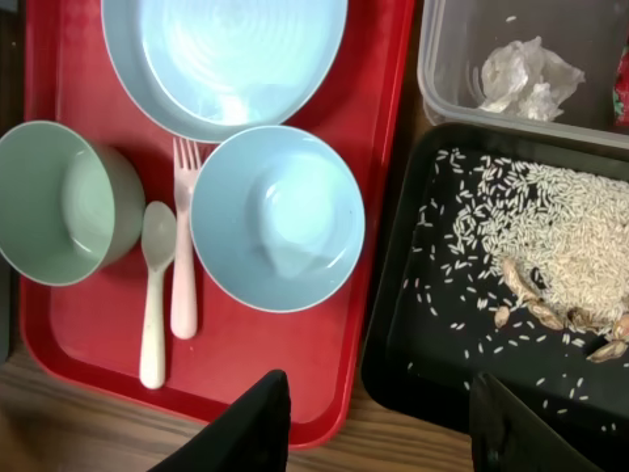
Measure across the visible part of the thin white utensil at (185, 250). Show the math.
Physical size ≈ 15.6 cm
Opposite edges: (184, 338), (187, 141)
Size in pixels = √((187 − 184)² + (338 − 141)²) = 197 px
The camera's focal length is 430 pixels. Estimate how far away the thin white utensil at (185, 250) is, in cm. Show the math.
Distance = focal length × physical size ÷ size in pixels = 430 × 15.6 ÷ 197 = 34.1 cm
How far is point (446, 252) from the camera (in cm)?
29.5
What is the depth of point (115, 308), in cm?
36.0
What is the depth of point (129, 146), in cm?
33.8
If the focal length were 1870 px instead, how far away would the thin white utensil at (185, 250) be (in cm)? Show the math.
Distance = focal length × physical size ÷ size in pixels = 1870 × 15.6 ÷ 197 = 148.1 cm
